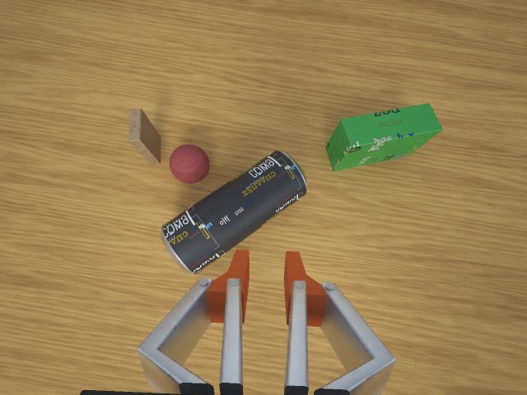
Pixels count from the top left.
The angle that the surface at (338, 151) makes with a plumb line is 0°.
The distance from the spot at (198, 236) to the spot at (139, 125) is 11.9 centimetres.
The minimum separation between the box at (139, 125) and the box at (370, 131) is 18.7 centimetres.
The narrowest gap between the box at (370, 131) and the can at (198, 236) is 4.7 centimetres.
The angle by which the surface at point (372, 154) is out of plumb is 0°.
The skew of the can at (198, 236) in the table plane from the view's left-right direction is 37°.
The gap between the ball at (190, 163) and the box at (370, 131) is 13.1 centimetres.
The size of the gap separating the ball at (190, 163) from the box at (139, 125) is 1.9 centimetres.
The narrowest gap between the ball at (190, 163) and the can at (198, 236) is 2.4 centimetres.
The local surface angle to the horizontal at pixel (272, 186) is 16°.
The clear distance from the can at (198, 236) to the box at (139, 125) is 7.3 centimetres.
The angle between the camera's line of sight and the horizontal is 73°.
